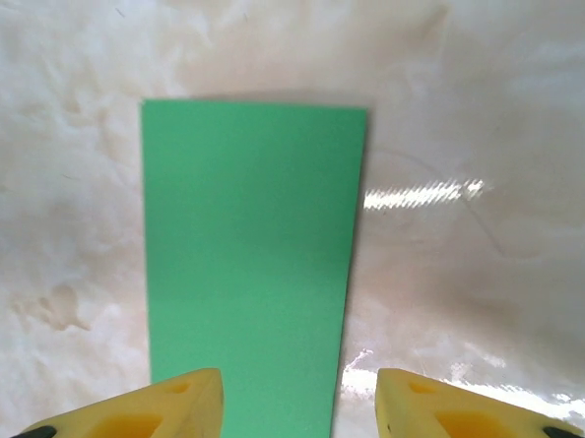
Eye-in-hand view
[request] Gripper needs to face the paper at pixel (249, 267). What's the shift across and up/down? (Unit: millimetres)
[reply] Left 18 mm, up 1 mm.
[request] Would the gripper still be short of the paper after advancing 100 mm in the direction it points?
A) Yes
B) No
[reply] B
